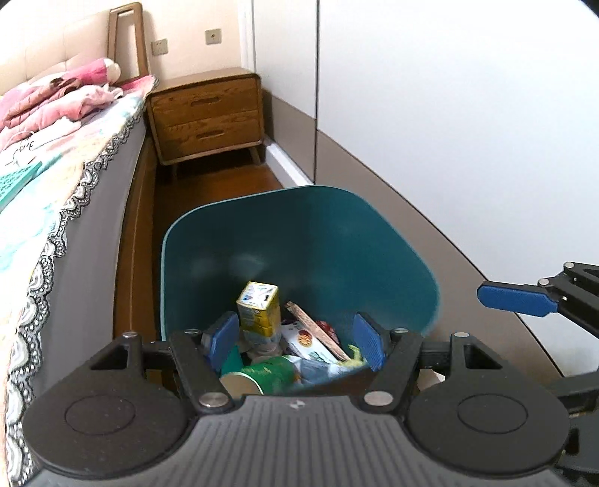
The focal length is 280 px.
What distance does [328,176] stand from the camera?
772mm

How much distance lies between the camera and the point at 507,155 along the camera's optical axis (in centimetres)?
25.5

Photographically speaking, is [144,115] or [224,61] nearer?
[144,115]

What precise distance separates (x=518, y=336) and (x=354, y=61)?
582mm

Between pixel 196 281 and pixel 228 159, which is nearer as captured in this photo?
pixel 196 281

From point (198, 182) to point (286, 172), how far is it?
1.381ft

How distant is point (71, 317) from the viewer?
0.786 ft

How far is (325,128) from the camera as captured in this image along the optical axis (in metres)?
0.70

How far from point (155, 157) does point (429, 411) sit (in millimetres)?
1230

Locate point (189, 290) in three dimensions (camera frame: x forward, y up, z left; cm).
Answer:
(28.6, -4.6, 11.5)

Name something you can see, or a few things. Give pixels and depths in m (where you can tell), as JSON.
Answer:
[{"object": "white snack packet", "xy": [305, 343], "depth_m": 0.417}, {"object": "teal bin", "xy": [300, 232], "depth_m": 0.364}, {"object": "green can", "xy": [258, 378]}, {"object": "wooden nightstand", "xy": [208, 116], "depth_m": 1.044}, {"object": "wooden floor", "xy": [221, 187], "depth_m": 1.158}, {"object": "yellow carton", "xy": [260, 313], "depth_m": 0.348}]

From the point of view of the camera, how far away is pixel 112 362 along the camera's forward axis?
70mm

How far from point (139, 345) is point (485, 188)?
0.40m

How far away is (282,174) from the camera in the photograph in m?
1.11

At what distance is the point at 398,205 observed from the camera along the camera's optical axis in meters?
0.51

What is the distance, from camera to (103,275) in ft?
1.22

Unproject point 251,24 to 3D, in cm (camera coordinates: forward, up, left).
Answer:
(104.3, 110.3, 22.0)

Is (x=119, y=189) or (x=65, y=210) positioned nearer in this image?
(x=65, y=210)
